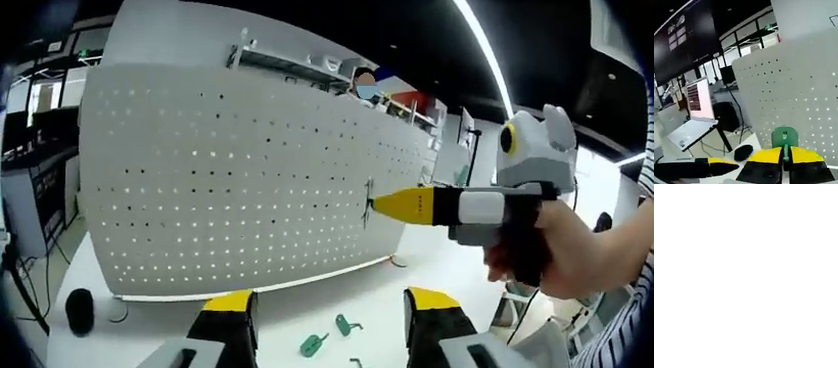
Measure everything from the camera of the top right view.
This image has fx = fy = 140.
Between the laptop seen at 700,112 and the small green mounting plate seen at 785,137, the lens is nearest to the small green mounting plate.
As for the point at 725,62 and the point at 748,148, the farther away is the point at 725,62.
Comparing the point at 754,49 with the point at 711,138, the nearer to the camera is the point at 711,138.
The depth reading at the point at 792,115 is 13.5 in.
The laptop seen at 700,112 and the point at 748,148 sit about 15.5 in from each other.
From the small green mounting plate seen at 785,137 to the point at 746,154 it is 18.6 in.
